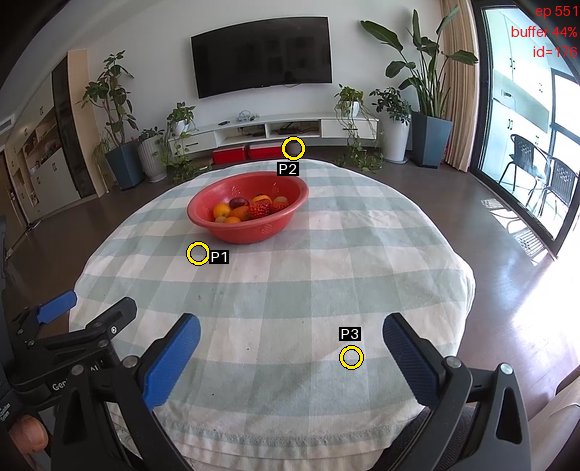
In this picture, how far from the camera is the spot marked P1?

32.8 centimeters

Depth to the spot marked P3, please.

19.1 centimeters

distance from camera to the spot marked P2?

201.4 centimeters

